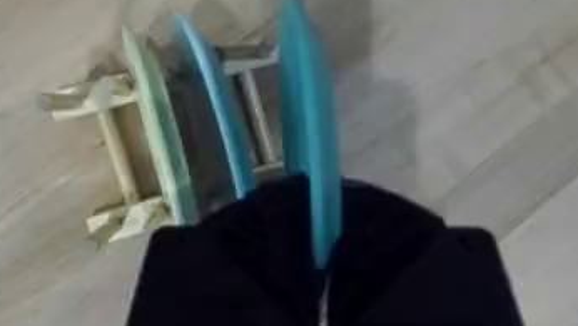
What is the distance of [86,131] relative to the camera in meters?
0.34

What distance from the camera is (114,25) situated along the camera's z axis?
33.5 centimetres

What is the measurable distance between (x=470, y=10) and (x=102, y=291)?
0.870 ft

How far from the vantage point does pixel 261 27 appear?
0.34m

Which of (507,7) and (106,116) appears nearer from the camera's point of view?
(106,116)

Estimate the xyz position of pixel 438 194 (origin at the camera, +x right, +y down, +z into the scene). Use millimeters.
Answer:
(89, 19, 362)

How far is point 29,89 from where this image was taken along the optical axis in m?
0.33

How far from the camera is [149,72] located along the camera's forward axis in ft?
0.82

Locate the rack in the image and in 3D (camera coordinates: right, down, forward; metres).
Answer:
[117,164], at (-0.093, 0.001, 0.338)

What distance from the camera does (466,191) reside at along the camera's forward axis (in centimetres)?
36.4

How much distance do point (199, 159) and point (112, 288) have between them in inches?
3.43

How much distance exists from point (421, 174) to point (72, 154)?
19.8 cm

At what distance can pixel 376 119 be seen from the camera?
13.95 inches

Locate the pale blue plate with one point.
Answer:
(221, 107)

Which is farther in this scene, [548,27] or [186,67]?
[548,27]

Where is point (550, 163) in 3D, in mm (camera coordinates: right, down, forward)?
(160, 0, 368)

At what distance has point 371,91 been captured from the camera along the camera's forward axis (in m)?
0.35

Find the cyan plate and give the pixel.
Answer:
(308, 129)

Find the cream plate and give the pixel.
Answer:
(157, 129)

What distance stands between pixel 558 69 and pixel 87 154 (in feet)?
0.92
